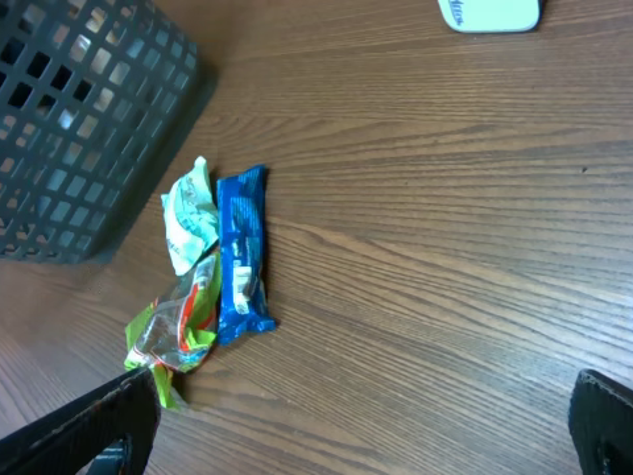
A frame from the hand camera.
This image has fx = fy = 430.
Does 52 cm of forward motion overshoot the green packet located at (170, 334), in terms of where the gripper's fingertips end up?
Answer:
Yes.
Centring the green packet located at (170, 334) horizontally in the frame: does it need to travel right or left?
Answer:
Right.
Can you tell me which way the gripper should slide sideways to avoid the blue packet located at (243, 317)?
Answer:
Right.
